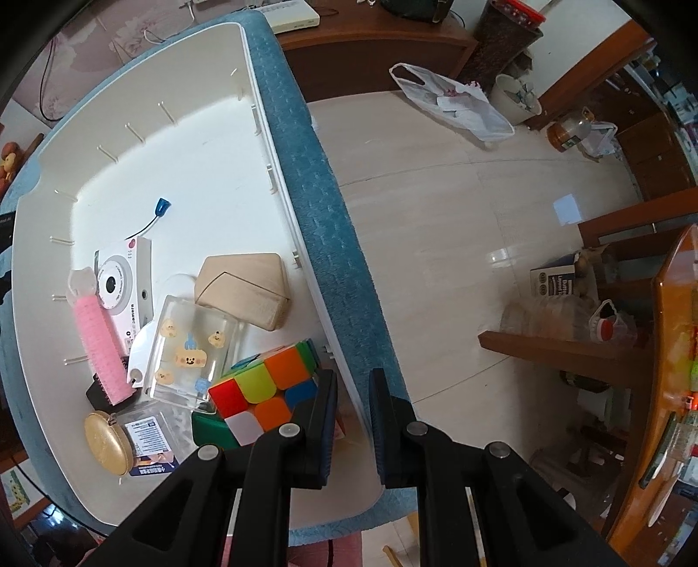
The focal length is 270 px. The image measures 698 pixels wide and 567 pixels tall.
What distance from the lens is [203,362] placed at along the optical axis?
0.135m

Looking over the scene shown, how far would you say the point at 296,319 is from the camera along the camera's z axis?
0.572 ft

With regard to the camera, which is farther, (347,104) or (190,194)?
(347,104)

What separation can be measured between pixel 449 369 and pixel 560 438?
888mm

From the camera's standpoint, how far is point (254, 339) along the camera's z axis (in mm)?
174

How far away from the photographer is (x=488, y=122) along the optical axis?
790 millimetres

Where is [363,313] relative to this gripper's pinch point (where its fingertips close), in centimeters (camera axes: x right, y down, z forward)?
(0.6, -3.3, 5.4)

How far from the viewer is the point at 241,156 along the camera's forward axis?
0.171 m

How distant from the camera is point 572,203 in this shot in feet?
3.267

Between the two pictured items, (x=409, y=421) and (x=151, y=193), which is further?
(x=151, y=193)

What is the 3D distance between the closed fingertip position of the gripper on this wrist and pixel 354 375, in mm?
52

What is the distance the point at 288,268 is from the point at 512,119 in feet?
4.487

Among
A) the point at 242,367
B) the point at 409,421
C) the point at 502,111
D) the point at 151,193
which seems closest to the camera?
the point at 409,421

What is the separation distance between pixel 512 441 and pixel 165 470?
1262mm

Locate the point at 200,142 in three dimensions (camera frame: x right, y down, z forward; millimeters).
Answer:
(-129, -139, 168)

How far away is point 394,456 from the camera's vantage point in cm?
7.1

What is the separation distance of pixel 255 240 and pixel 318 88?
0.985 meters

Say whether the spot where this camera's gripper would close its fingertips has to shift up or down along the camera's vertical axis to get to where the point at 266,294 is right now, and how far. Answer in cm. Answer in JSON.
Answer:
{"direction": "up", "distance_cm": 4.5}

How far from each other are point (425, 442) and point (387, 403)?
0.024 m

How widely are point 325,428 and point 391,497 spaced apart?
0.525 feet

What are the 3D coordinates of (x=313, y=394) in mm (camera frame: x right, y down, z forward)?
(-20, 42, 125)

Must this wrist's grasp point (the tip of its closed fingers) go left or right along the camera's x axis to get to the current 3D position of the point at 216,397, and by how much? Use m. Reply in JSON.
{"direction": "left", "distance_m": 0.072}

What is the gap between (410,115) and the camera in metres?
0.889

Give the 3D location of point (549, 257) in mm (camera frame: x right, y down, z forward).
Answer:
(881, -228, 966)

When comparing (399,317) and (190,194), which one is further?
(399,317)

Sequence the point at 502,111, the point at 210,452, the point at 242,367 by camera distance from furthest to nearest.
the point at 502,111 > the point at 242,367 > the point at 210,452

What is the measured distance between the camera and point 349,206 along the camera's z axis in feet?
2.827
